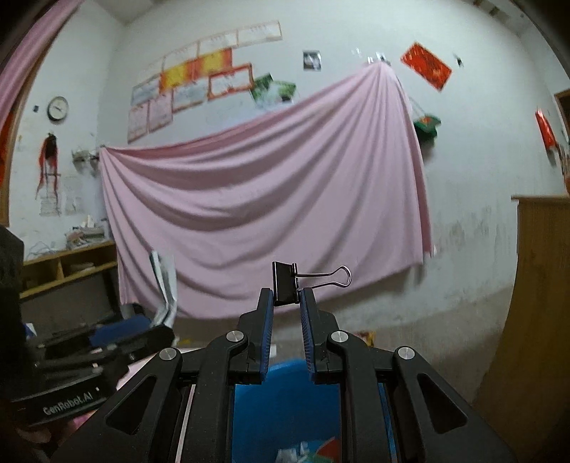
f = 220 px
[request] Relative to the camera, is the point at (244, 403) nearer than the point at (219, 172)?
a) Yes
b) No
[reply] a
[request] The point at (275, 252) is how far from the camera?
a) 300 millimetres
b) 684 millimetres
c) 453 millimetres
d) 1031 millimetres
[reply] d
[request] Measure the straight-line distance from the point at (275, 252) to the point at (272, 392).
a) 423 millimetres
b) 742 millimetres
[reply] b
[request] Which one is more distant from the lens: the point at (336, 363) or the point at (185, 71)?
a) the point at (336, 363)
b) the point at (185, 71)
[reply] b
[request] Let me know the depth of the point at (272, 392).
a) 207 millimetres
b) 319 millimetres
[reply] b
